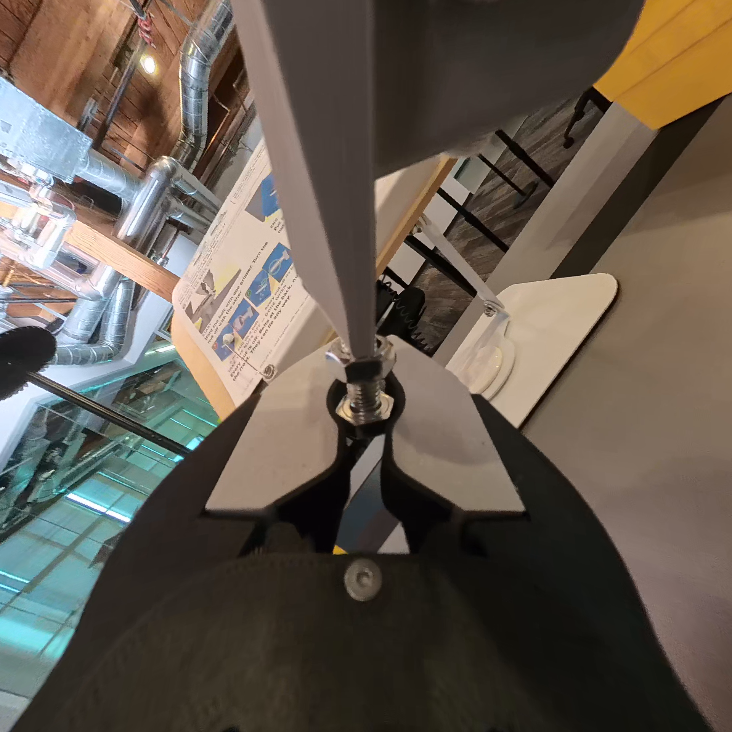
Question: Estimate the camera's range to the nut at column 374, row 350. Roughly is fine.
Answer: 3 inches

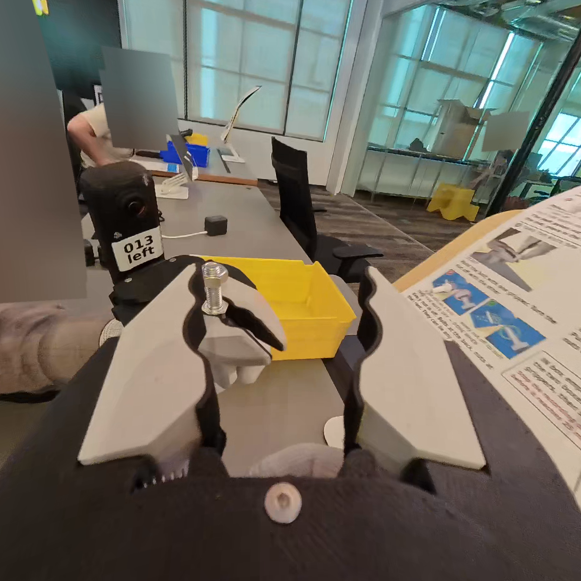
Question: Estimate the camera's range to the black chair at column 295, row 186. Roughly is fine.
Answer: 51 inches

